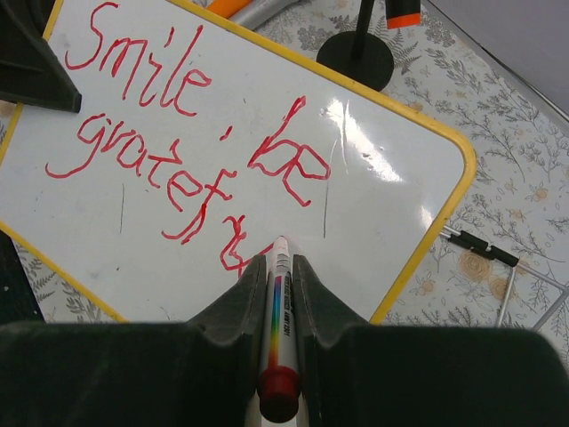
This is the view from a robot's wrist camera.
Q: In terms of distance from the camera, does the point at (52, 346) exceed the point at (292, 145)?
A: no
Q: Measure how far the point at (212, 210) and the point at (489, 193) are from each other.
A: ~0.394 m
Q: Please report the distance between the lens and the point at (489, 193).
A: ~0.454 m
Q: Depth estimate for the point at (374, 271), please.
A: ~0.187 m
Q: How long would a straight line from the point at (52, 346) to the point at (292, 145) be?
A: ~0.178 m
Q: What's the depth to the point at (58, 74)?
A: ~0.237 m
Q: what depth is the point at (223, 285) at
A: ~0.213 m
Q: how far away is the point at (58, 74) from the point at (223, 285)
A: ~0.185 m
